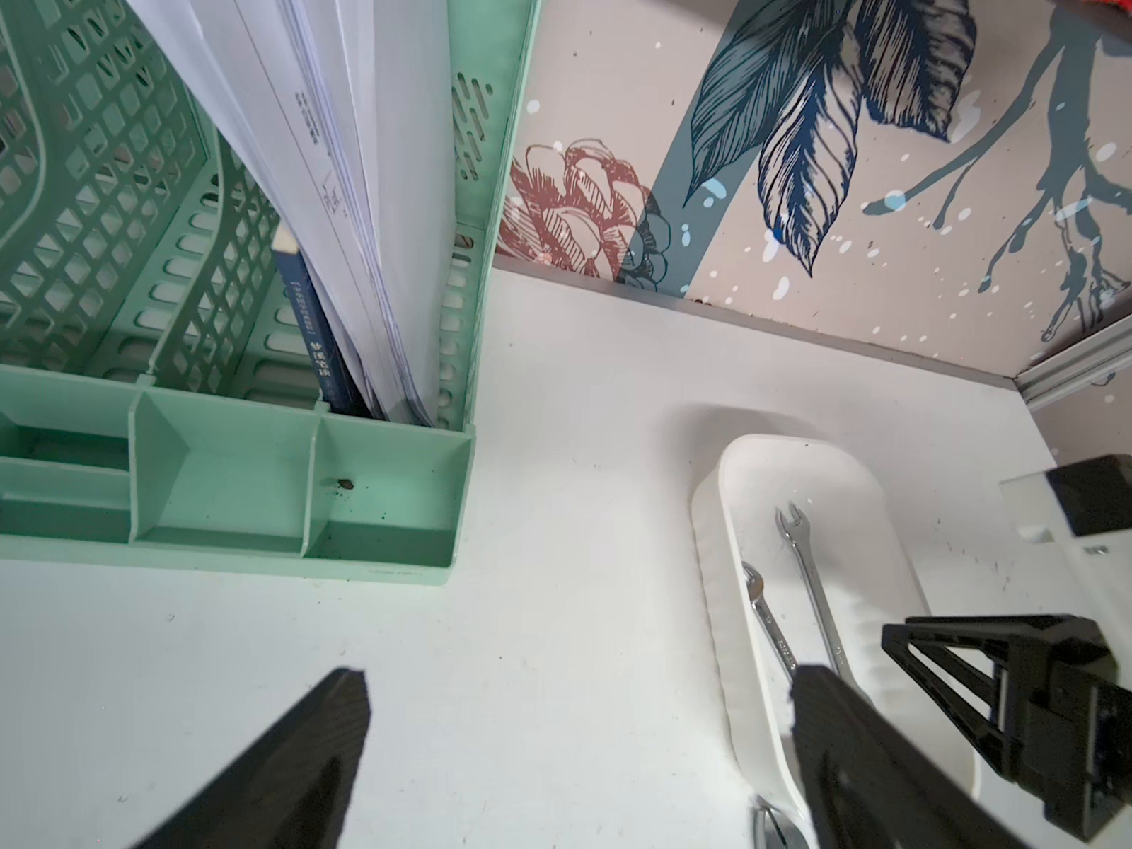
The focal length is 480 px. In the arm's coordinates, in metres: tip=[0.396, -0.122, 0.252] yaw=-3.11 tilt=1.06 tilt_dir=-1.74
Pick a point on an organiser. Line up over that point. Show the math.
Organiser: pixel (83, 157)
Spot straight below the gripper: (451, 714)
Error right in the picture ≈ -0.265 m
Error up in the picture ≈ 0.269 m
Picture right, in the arm's axes = (cos(yaw), sin(yaw)) = (cos(-3.11), sin(-3.11)) = (-1.000, -0.032)
Picture up, in the arm's axes = (-sin(yaw), cos(yaw)) = (0.032, -1.000)
Move = error right × picture right + error up × picture up = -0.265 × (-1.000, -0.032) + 0.269 × (0.032, -1.000) = (0.274, -0.261) m
New position = tip + move = (0.396, -0.122) + (0.274, -0.261) = (0.670, -0.383) m
Length of the move = √(0.274² + (-0.261)²) = 0.378 m
Lined up already (within 0.02 m)? 0.378 ≥ 0.02, so no
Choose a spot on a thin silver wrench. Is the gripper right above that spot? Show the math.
Thin silver wrench: pixel (795, 528)
Spot straight below the gripper: (451, 714)
Error right in the picture ≈ 0.284 m
Error up in the picture ≈ 0.136 m
Picture right, in the arm's axes = (cos(yaw), sin(yaw)) = (cos(-3.11), sin(-3.11)) = (-1.000, -0.032)
Picture up, in the arm's axes = (-sin(yaw), cos(yaw)) = (0.032, -1.000)
Move = error right × picture right + error up × picture up = 0.284 × (-1.000, -0.032) + 0.136 × (0.032, -1.000) = (-0.280, -0.145) m
New position = tip + move = (0.396, -0.122) + (-0.280, -0.145) = (0.116, -0.267) m
Length of the move = √((-0.280)² + (-0.145)²) = 0.315 m
Lined up (within 0.02 m)? 0.315 ≥ 0.02, so no
